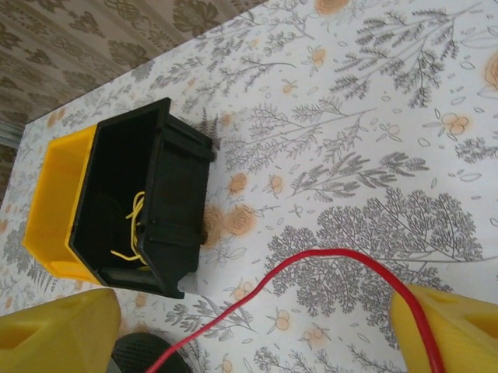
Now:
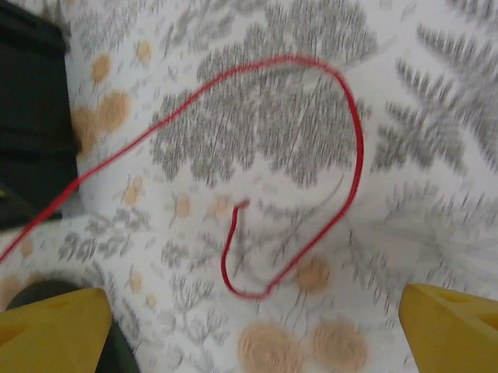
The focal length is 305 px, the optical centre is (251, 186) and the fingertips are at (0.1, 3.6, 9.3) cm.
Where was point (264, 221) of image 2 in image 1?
[352, 365]
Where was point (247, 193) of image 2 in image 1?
[342, 333]
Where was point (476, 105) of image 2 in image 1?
out of view
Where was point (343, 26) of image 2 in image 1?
[454, 226]
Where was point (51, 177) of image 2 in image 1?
[183, 262]
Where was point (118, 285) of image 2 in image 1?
[211, 364]
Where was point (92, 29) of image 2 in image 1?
[238, 150]
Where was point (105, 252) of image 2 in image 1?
[206, 332]
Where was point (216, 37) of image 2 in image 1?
[340, 196]
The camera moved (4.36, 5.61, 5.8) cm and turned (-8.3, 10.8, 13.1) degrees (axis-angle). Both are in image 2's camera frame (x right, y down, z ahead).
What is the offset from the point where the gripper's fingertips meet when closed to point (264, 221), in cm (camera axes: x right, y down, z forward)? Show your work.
Match in image 1: (352, 365)
Lens distortion: small
Without the rotation = (352, 365) rotated by (8.3, -10.8, -13.1) degrees = (316, 285)
Shift in y = 285 − 221 = 64 px
Pixels from centre = 285 − 186 = 99 px
Depth = (focal length × move down − pixels from centre × move ahead) ÷ shift = (305 × 5.61 − 99 × 5.8) ÷ 64 = (1711.05 − 574.2) ÷ 64 = 1136.85 ÷ 64 = 17.8 cm
Right of the camera = (x − centre x) × depth ÷ focal length = (264 − 251) × 17.8 ÷ 305 = 0.8 cm
Down from the camera = (y − centre y) × depth ÷ focal length = (221 − 186) × 17.8 ÷ 305 = 2.0 cm
Offset = (right, down, depth) − fingertips = (0.8, 2.0, 17.8) − (0.1, 3.6, 9.3) = (0.7, -1.6, 8.5) cm
Between the fingers? no
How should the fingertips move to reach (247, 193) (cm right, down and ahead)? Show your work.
Match in image 1: (342, 333)
Lens distortion: small
Without the rotation = (342, 333) rotated by (8.3, -10.8, -13.1) degrees = (302, 261)
Shift in y = 261 − 193 = 68 px
Pixels from centre = 261 − 186 = 75 px
Depth = (focal length × move down − pixels from centre × move ahead) ÷ shift = (305 × 5.61 − 75 × 5.8) ÷ 68 = (1711.05 − 435) ÷ 68 = 1276.05 ÷ 68 = 18.8 cm
Right of the camera = (x − centre x) × depth ÷ focal length = (247 − 251) × 18.8 ÷ 305 = -0.2 cm
Down from the camera = (y − centre y) × depth ÷ focal length = (193 − 186) × 18.8 ÷ 305 = 0.4 cm
Offset = (right, down, depth) − fingertips = (-0.2, 0.4, 18.8) − (0.1, 3.6, 9.3) = (-0.3, -3.2, 9.5) cm
Between the fingers? no
